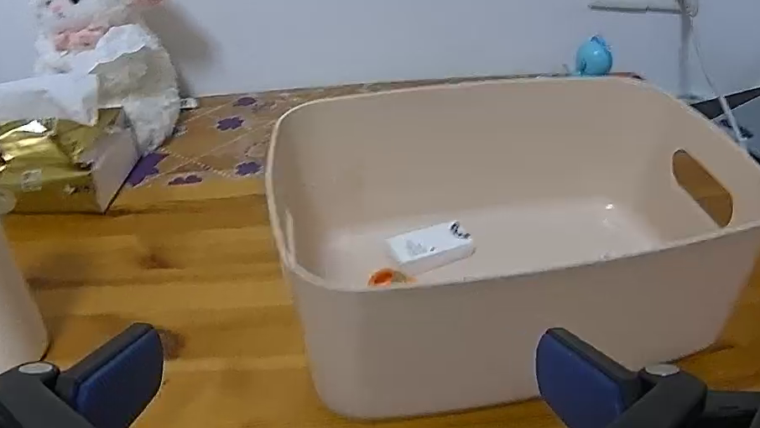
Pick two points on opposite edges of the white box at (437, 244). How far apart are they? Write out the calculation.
True span ≈ 6.1 cm
Opposite edges: (393, 257), (469, 235)
Apparent span = √((469 − 393)² + (257 − 235)²) = 79 px
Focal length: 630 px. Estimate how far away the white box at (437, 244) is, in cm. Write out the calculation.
Depth = focal length × true span / apparent span = 630 × 6.1 / 79 = 48.6 cm
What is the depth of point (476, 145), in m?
0.47
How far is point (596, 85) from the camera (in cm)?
45.7
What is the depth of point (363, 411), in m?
0.33
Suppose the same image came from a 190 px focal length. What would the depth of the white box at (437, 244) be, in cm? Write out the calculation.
Depth = focal length × true span / apparent span = 190 × 6.1 / 79 = 14.7 cm
